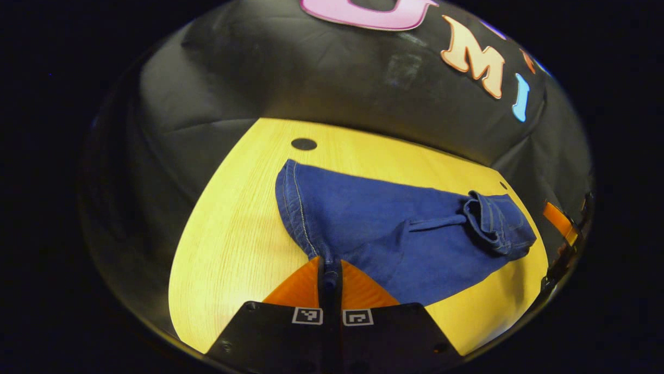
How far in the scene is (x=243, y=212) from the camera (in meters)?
0.18

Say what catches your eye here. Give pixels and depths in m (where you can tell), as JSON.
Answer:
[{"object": "jeans", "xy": [378, 222], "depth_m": 0.206}, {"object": "rumpled waist", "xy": [498, 224]}]

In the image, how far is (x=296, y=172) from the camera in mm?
242

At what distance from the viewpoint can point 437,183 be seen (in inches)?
13.04

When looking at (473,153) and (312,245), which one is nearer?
(312,245)

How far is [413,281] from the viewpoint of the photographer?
0.476 feet

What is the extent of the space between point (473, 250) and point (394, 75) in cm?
42.8

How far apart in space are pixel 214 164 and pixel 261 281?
1.552 feet

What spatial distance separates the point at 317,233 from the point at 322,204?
4.9cm

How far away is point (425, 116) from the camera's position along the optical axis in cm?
39.3

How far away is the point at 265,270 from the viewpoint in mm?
139

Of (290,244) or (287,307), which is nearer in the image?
(287,307)

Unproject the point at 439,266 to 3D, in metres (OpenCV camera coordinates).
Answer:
(0.132, 0.109, 0.161)

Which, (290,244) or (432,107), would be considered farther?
(432,107)

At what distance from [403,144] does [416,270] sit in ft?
1.28

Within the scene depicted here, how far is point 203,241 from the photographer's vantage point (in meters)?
0.14

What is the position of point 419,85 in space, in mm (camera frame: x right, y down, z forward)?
(214, -288, 319)

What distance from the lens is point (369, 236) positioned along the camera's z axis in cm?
18.7
